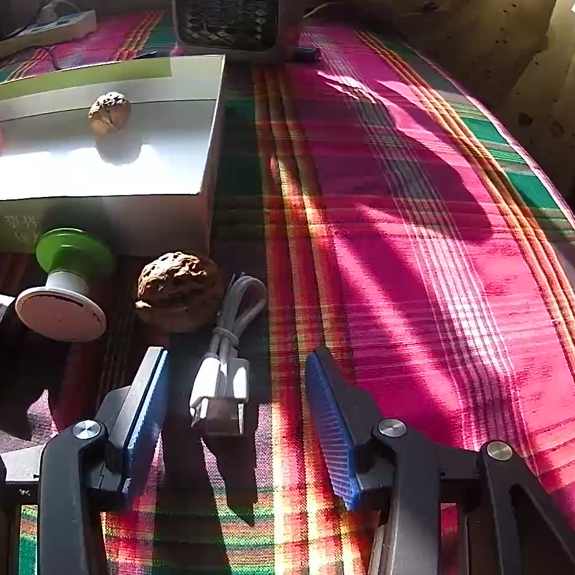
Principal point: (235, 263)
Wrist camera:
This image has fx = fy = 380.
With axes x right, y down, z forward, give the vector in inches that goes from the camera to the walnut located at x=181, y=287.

(-0.7, 0.3, 4.7)

